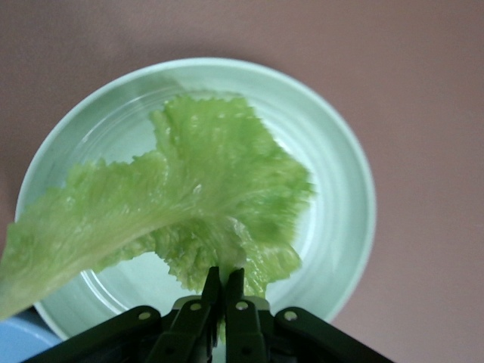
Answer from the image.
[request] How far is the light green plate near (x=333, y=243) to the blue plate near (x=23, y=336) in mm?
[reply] Around 195 millimetres
